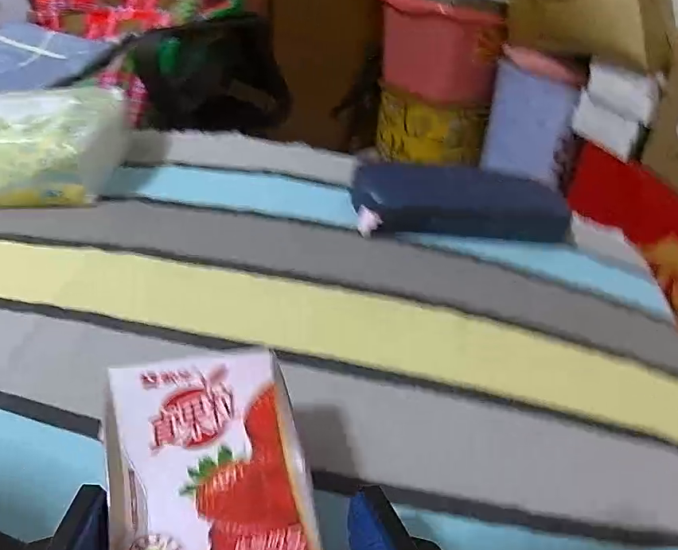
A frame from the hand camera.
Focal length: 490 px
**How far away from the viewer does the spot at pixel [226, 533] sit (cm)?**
9.4 centimeters

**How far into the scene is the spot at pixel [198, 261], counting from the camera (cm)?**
22.8 centimeters

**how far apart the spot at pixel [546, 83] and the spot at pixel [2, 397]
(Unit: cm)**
90.8 centimeters

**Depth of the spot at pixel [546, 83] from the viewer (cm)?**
78.5 centimeters

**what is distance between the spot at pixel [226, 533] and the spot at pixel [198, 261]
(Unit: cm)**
15.5 centimeters

